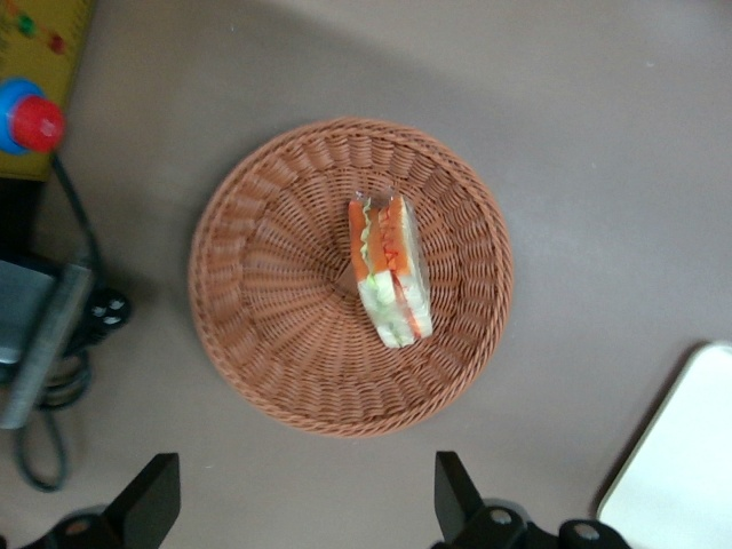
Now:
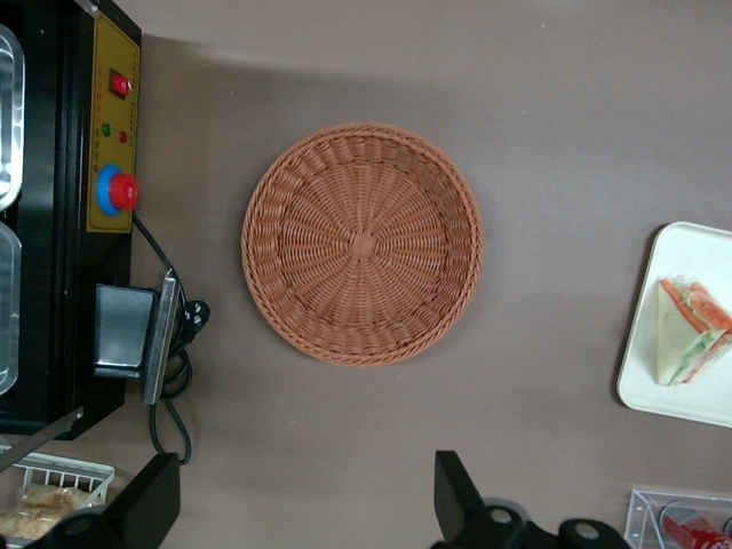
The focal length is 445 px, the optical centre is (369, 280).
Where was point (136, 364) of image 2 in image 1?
[4, 367]
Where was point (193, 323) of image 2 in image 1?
[104, 322]
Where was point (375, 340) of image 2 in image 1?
[338, 400]
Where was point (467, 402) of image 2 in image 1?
[426, 489]
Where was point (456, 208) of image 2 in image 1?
[485, 266]
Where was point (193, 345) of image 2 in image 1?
[102, 347]
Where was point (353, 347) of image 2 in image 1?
[308, 404]
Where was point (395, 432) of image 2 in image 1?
[331, 507]
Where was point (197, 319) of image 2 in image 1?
[111, 319]
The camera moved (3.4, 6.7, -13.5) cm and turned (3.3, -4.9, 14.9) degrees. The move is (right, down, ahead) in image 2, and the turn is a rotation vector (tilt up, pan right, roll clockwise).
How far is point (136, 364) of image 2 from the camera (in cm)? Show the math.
In image 1: (4, 367)
Lens distortion: small
With the camera's turn undone = (4, 367) rotated by (-3.3, 4.9, -14.9) degrees = (93, 470)
Parallax in y = 470 - 364 = 106 px
Pixels from centre = 470 - 280 = 190 px
Depth = (focal length · move down - pixels from centre · move ahead) / parallax = (445 · 6.7 - 190 · (-13.5)) / 106 = (2981.5 - (-2565)) / 106 = 5546.5 / 106 = 52.3 cm
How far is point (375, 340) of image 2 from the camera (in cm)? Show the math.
In image 1: (338, 400)
Lens distortion: small
With the camera's turn undone = (338, 400) rotated by (-3.3, 4.9, -14.9) degrees = (411, 427)
Parallax in y = 427 - 340 = 87 px
Pixels from centre = 427 - 280 = 147 px
Depth = (focal length · move down - pixels from centre · move ahead) / parallax = (445 · 6.7 - 147 · (-13.5)) / 87 = (2981.5 - (-1984.5)) / 87 = 4966 / 87 = 57.1 cm
